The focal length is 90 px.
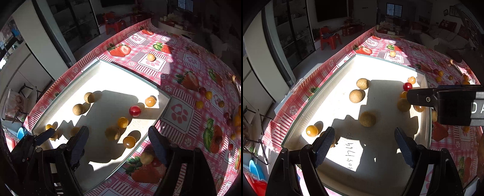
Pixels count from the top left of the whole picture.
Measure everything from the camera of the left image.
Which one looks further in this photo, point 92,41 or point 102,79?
point 92,41

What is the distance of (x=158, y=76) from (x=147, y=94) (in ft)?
0.249

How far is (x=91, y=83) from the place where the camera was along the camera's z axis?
0.783ft

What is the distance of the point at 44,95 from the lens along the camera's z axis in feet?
0.609

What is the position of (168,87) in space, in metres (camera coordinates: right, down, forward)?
(0.123, -0.038, 0.203)

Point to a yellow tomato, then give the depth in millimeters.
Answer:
(123,122), 162 millimeters

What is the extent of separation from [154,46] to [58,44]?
1199mm

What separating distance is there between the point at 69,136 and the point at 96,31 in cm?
213.1

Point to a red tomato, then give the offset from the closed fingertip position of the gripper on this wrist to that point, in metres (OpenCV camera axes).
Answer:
(134, 111), offset (0.030, -0.021, 0.038)

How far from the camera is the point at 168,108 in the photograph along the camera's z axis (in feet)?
0.587

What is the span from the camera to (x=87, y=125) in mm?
185

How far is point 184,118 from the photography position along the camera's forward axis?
0.530 ft

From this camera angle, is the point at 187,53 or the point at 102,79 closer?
the point at 102,79

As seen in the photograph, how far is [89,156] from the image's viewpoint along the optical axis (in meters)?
0.154

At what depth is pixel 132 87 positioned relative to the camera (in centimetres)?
21.1

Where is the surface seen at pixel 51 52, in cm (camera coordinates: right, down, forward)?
(-85.8, -65.3, 83.2)

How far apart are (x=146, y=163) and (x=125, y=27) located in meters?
2.272

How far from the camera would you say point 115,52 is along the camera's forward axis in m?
0.290

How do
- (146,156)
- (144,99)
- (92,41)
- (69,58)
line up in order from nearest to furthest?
(146,156)
(144,99)
(69,58)
(92,41)

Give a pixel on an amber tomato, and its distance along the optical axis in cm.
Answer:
(129,142), 13.8 cm
